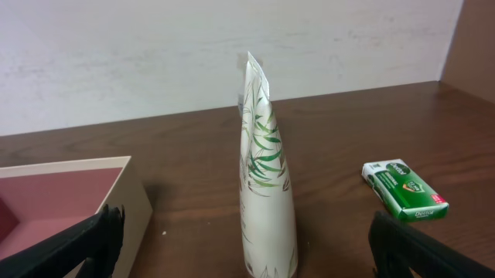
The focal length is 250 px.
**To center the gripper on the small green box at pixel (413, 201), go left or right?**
Right, I think.

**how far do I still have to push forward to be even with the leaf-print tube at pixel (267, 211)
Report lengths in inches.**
Approximately 2.7 inches.

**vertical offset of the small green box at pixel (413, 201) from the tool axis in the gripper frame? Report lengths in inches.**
Shift 4.2 inches down.

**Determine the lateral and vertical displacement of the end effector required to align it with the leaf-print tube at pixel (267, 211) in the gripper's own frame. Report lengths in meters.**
It's 0.015 meters to the right and 0.051 meters down in the gripper's frame.

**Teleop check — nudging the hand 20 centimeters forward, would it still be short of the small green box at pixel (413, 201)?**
no

